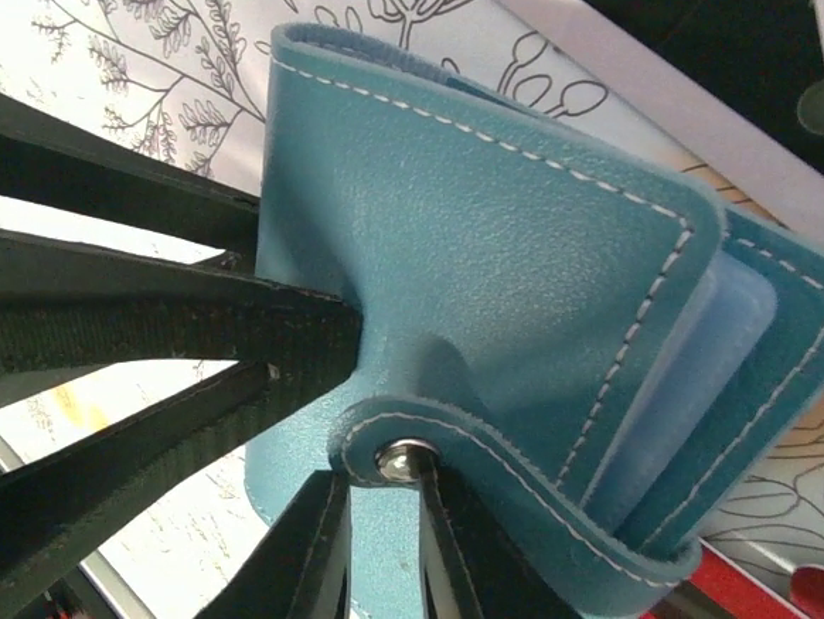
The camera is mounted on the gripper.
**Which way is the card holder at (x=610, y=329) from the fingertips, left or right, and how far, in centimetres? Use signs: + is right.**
2.4

